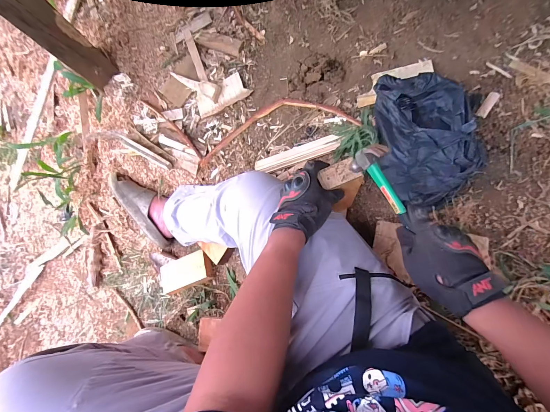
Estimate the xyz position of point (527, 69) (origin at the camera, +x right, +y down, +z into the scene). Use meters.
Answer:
(0.512, -0.278, 0.563)

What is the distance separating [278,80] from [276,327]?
0.675 m

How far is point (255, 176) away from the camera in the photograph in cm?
58.6

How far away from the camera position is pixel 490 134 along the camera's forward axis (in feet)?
1.867

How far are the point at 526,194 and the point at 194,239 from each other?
30.52 inches

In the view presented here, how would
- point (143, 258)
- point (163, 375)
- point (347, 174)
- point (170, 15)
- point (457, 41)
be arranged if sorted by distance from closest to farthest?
point (163, 375)
point (347, 174)
point (457, 41)
point (170, 15)
point (143, 258)

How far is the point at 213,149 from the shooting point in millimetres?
851

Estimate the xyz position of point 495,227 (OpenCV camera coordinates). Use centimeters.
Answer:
(43.9, 4.3, 55.1)

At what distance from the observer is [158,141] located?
0.892 metres

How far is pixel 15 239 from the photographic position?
1.202 m

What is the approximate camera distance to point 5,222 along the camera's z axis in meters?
1.240

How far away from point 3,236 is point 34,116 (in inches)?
21.90

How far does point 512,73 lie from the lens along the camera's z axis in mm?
573

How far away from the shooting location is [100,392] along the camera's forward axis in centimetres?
36.2

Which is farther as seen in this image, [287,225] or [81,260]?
[81,260]

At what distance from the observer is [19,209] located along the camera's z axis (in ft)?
4.002

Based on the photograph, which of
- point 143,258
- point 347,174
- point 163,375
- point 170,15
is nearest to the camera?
point 163,375

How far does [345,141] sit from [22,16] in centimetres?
75.9

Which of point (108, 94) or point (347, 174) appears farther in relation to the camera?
point (108, 94)

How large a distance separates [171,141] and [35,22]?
390 mm

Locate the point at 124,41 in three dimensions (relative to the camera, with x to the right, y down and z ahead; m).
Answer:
(-0.450, -0.491, 0.829)

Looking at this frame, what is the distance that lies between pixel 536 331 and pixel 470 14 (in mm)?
673

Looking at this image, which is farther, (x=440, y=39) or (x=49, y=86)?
(x=49, y=86)
